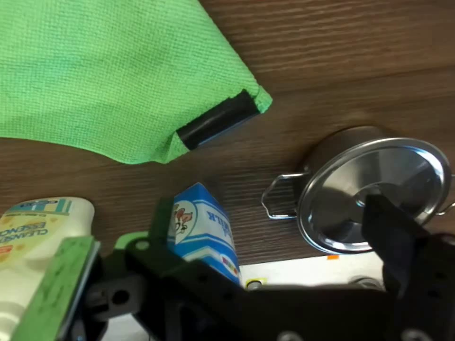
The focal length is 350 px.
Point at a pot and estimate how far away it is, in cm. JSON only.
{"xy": [364, 162], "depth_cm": 22.6}
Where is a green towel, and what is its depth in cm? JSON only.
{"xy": [88, 75], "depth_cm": 20.3}
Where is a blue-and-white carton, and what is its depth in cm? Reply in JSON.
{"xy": [200, 237], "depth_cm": 21.0}
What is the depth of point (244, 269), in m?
0.33
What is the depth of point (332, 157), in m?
0.23
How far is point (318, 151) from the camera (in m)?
0.24
